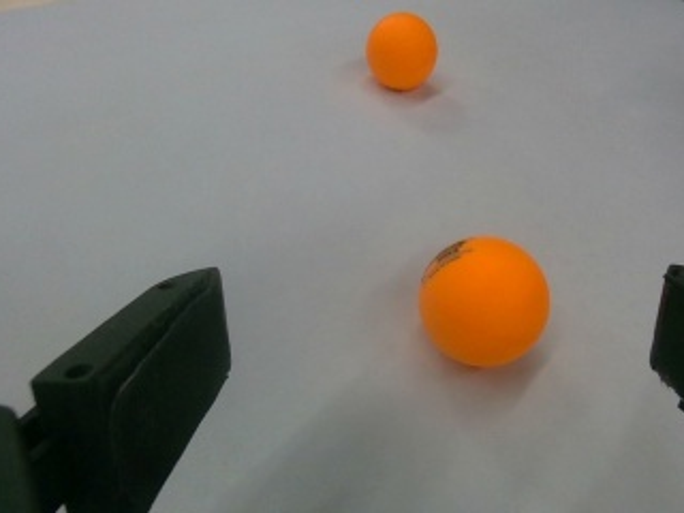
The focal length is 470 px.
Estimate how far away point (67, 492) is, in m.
0.06
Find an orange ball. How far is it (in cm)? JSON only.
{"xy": [400, 48], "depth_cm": 24.5}
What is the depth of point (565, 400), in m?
0.15
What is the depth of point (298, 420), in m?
0.14
